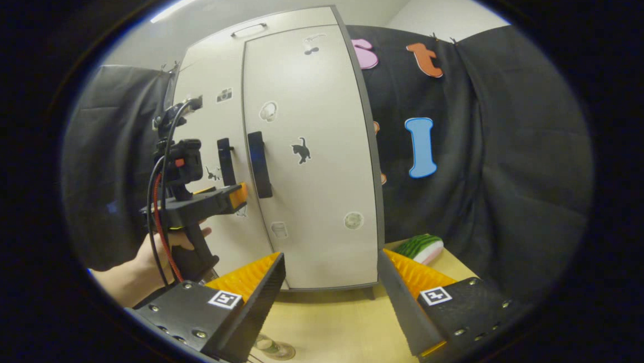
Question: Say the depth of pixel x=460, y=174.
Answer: about 66.0cm

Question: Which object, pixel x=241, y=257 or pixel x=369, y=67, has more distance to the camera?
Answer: pixel x=369, y=67

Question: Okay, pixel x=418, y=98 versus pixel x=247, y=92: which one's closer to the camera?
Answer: pixel x=247, y=92

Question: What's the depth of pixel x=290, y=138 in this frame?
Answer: about 35.2cm

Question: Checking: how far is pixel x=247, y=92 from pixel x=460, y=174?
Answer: about 91.5cm

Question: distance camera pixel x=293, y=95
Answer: about 33.3cm

